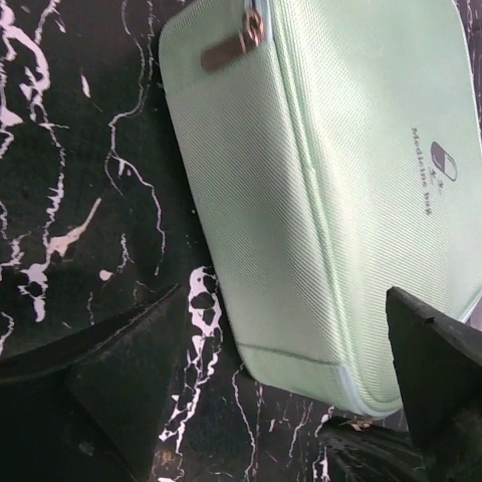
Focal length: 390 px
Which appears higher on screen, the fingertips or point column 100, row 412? the fingertips
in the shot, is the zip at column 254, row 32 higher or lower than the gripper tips higher
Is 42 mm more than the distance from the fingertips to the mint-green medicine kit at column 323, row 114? no
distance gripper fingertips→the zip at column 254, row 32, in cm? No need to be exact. ~11 cm
